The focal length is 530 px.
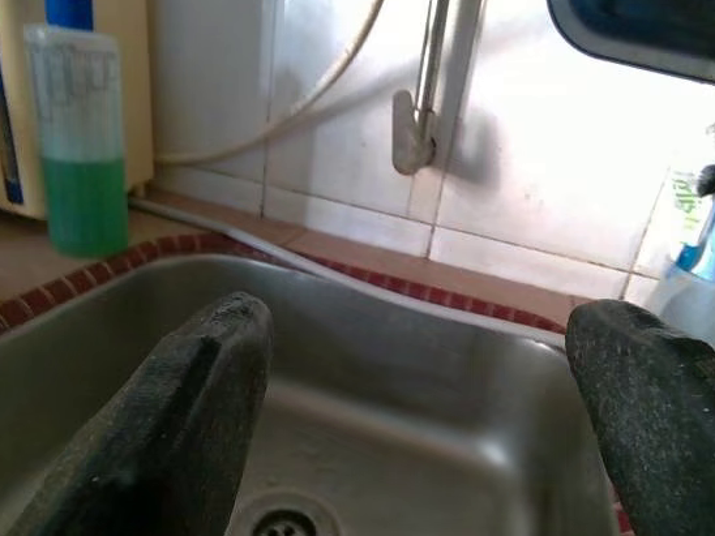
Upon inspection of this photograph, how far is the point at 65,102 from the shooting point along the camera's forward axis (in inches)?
15.07

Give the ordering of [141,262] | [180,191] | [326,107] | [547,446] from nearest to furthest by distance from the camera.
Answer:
[547,446]
[141,262]
[326,107]
[180,191]

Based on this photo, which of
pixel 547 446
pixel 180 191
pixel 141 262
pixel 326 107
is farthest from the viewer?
pixel 180 191

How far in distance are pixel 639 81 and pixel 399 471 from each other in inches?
15.36

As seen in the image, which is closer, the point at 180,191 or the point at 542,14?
the point at 542,14

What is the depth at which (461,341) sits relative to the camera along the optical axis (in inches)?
17.41

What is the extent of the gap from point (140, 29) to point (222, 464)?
0.528 metres

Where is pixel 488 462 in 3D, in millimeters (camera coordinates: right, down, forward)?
(115, 171, 451)

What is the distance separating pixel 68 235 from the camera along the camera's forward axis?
42.2 cm

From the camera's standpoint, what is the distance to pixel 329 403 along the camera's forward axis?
50.4cm

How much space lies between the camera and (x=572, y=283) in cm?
49.0

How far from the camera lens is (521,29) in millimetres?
437

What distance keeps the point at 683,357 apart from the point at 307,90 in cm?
48.6

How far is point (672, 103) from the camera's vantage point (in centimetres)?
42.0

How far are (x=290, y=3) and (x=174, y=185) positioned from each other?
231 millimetres

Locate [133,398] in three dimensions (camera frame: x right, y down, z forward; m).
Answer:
(-0.028, 0.016, 0.065)

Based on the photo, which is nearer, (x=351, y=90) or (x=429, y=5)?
(x=429, y=5)

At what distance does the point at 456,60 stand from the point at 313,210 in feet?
0.660

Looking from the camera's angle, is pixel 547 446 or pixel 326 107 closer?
pixel 547 446

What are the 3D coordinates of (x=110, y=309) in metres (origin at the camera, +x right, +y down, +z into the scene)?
(-0.201, 0.034, 0.432)

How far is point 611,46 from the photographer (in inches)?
16.02

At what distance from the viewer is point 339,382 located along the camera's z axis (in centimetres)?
49.8

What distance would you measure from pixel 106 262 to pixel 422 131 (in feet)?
0.926
